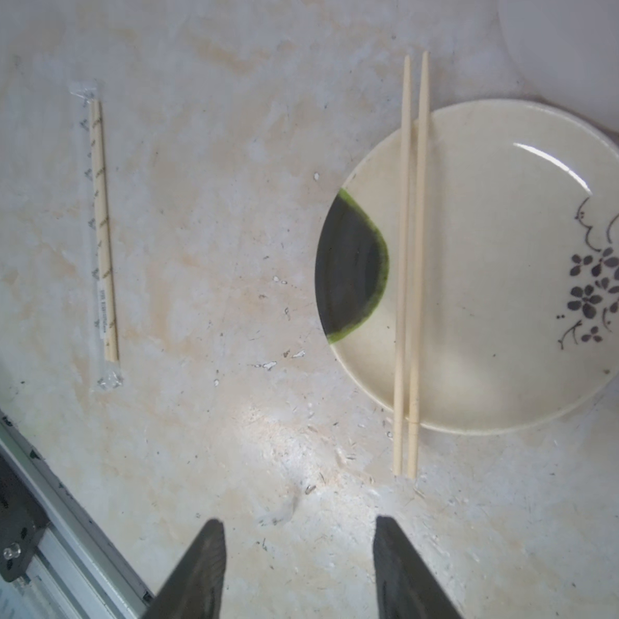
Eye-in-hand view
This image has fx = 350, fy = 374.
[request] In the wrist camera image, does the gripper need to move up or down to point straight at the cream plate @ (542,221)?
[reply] up
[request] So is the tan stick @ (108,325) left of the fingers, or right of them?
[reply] left
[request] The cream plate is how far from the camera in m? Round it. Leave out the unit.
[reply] 0.17
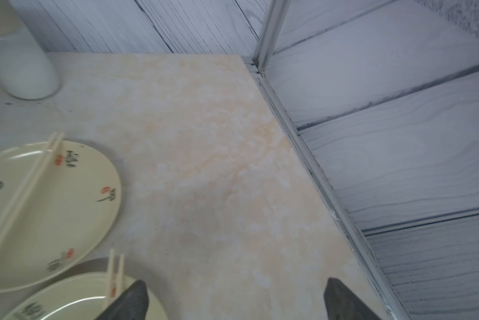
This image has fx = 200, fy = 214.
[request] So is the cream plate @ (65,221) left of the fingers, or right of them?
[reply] left
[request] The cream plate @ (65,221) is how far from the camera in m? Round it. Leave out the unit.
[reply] 0.21
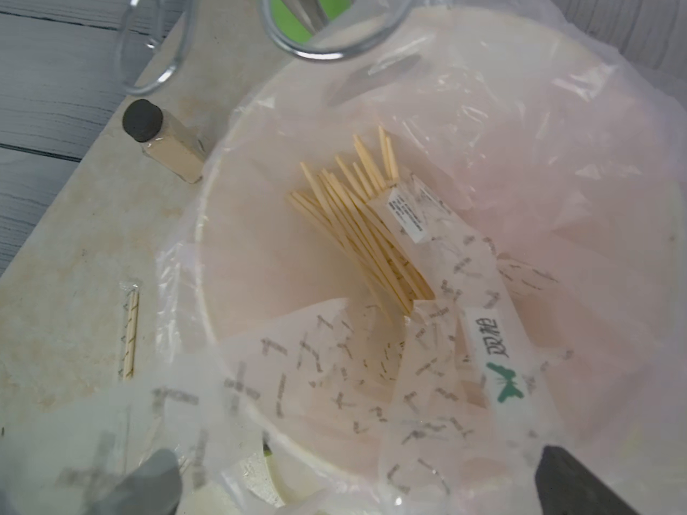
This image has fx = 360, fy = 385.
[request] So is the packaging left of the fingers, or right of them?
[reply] right
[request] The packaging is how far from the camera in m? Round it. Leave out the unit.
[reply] 0.16
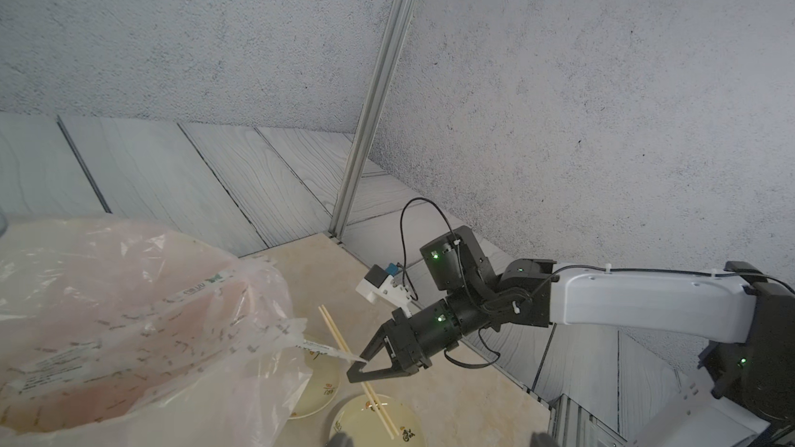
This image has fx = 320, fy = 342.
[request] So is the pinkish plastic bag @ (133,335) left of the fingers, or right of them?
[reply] left
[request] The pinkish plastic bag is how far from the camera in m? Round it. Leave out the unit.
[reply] 0.27
